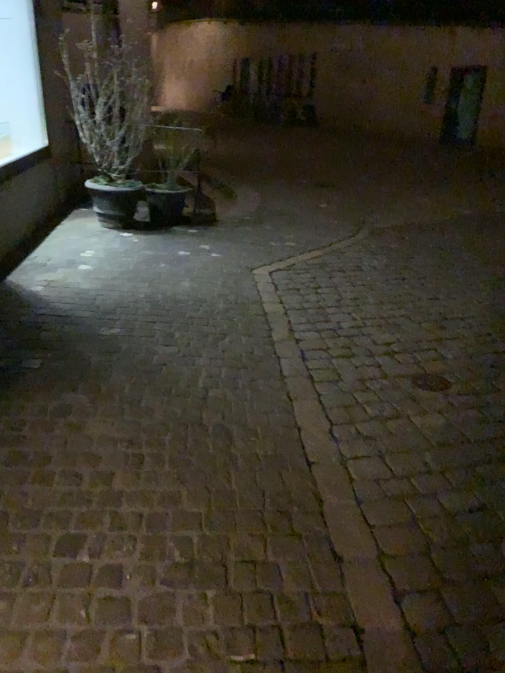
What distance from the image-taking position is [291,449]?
2287mm

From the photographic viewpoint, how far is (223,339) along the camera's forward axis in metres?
3.23

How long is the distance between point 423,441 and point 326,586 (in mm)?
927

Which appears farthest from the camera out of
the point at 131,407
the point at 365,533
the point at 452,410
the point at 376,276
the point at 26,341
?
the point at 376,276

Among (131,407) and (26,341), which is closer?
(131,407)

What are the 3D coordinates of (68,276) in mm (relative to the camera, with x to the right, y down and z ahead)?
(-1316, -382, 4016)

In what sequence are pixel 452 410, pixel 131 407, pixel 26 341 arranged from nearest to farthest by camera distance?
pixel 131 407 → pixel 452 410 → pixel 26 341

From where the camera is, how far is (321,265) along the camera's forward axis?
4.79 metres

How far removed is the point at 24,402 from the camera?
94.9 inches

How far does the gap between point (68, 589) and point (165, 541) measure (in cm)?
32

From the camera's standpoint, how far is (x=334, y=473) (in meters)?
2.16

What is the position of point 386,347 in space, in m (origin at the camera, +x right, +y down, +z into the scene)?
(0.79, 0.11, 3.28)

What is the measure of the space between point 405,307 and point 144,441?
2323mm

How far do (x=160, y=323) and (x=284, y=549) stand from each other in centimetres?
186

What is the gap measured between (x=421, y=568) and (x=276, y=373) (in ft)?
4.34

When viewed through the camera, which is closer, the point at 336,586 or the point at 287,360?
the point at 336,586

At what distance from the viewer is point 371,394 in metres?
2.75

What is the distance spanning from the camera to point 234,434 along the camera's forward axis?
2355 millimetres

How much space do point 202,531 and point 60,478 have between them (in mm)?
557

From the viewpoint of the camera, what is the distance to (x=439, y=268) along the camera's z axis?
4801 mm

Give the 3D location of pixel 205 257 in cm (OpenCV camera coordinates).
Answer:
(-40, -62, 481)

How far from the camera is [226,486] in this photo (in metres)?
2.04

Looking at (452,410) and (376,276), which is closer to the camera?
(452,410)
